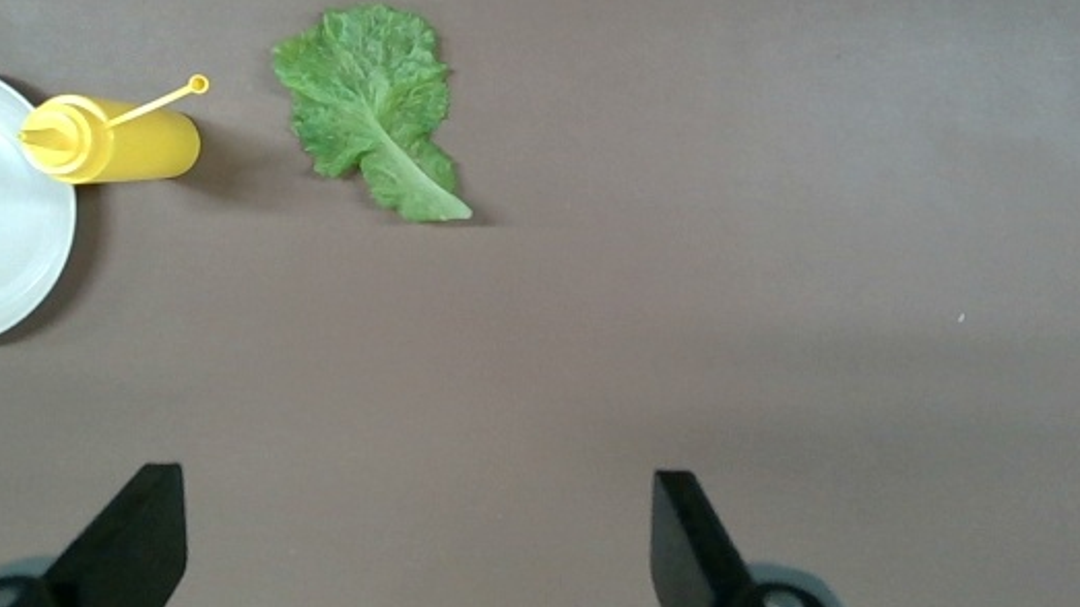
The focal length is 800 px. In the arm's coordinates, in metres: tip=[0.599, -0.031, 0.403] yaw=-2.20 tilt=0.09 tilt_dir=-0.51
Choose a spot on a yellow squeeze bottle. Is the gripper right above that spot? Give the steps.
Yellow squeeze bottle: at (85, 141)
Spot straight below the gripper: (464, 268)
Error right in the picture ≈ -0.193 m
Error up in the picture ≈ 0.085 m
Picture right, in the arm's axes = (cos(yaw), sin(yaw)) = (cos(-2.20), sin(-2.20)) = (-0.589, -0.808)
Picture up, in the arm's axes = (-sin(yaw), cos(yaw)) = (0.808, -0.589)
Move = error right * picture right + error up * picture up = -0.193 * (-0.589, -0.808) + 0.085 * (0.808, -0.589) = (0.182, 0.106) m
Target = tip + move = (0.599, -0.031) + (0.182, 0.106) = (0.781, 0.075) m
Distance to move = sqrt(0.182^2 + 0.106^2) = 0.211 m
Lined up (within 0.02 m)? 0.211 >= 0.02, so no
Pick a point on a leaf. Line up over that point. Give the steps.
Leaf: at (364, 75)
Spot straight below the gripper: (464, 268)
Error right in the picture ≈ -0.065 m
Error up in the picture ≈ 0.134 m
Picture right, in the arm's axes = (cos(yaw), sin(yaw)) = (cos(-2.20), sin(-2.20)) = (-0.589, -0.808)
Picture up, in the arm's axes = (-sin(yaw), cos(yaw)) = (0.808, -0.589)
Move = error right * picture right + error up * picture up = -0.065 * (-0.589, -0.808) + 0.134 * (0.808, -0.589) = (0.147, -0.026) m
Target = tip + move = (0.599, -0.031) + (0.147, -0.026) = (0.746, -0.057) m
Distance to move = sqrt(0.147^2 + (-0.026)^2) = 0.149 m
Lined up before moving (within 0.02 m)? 0.149 >= 0.02, so no
